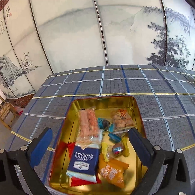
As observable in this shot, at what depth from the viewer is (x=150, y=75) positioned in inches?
15.73

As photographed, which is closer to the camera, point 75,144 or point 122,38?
point 75,144

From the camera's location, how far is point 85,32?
0.53m

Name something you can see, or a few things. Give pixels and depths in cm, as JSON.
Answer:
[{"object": "blue-and-white pack", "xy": [83, 162], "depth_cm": 14.4}, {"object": "gold tin", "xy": [103, 103], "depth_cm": 26.5}, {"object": "pink pack", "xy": [89, 126], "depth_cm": 19.5}, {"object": "orange pack", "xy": [112, 172], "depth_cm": 11.9}]

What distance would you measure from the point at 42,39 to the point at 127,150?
0.88m

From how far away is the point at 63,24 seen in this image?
48.1 cm

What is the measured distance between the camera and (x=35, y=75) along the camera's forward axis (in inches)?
33.52

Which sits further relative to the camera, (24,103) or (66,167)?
(24,103)

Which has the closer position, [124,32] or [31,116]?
[31,116]

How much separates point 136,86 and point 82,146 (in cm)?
29.9

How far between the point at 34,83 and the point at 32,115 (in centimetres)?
86.7

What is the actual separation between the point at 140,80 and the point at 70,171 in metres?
0.41

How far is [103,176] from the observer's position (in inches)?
4.60

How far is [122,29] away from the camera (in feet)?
1.62

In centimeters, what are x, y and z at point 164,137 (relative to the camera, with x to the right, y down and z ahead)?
(17.8, 10.0, 17.7)

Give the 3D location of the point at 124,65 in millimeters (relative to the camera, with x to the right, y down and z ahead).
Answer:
(167, -192, 515)

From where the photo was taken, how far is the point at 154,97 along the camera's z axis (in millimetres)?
289

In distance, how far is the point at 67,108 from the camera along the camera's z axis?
0.31 meters
